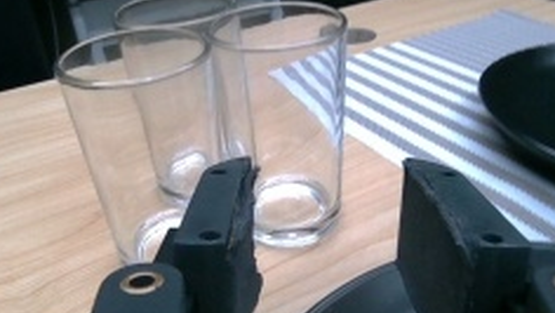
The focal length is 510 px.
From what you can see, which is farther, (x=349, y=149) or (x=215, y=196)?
(x=349, y=149)

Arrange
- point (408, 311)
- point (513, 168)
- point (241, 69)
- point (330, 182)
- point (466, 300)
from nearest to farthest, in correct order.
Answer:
point (466, 300) → point (408, 311) → point (241, 69) → point (330, 182) → point (513, 168)

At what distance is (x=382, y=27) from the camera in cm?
54.9

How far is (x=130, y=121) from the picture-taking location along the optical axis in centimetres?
19.3

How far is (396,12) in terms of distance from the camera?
0.59 metres

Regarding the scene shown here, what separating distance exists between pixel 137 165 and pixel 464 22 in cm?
45.1

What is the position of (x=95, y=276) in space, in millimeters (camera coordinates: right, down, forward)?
(-92, 61, 255)

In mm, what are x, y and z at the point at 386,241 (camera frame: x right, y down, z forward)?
(57, 44, 264)

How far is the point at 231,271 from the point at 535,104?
0.34 meters

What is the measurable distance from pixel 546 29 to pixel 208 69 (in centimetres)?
44.3

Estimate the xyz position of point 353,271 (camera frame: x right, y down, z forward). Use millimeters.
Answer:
(37, 56, 247)

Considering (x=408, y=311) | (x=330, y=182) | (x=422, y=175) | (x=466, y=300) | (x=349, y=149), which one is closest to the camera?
(x=466, y=300)

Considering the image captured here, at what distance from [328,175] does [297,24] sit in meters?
0.08

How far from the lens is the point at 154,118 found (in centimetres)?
19.4

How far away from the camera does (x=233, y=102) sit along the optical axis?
8.80 inches

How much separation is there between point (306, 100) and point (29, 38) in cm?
149.9

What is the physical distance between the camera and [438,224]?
0.08 m

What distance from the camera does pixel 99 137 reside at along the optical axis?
20.0 centimetres

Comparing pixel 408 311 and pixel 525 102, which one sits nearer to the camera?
pixel 408 311

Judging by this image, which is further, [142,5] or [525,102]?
[525,102]

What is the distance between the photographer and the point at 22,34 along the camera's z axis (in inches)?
58.51

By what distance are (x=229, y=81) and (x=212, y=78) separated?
0.034ft

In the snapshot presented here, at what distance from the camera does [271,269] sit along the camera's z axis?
252mm
